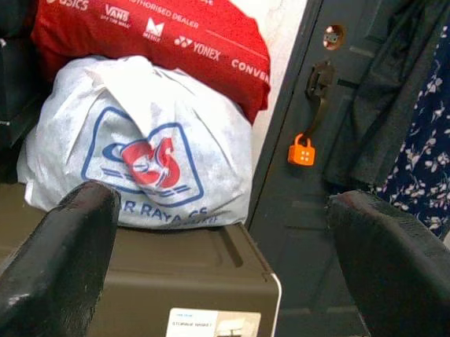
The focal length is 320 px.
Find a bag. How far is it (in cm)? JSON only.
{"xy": [127, 123], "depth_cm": 39.1}
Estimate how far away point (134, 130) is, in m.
0.39
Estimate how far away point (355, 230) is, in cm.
8.5
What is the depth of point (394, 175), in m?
0.96
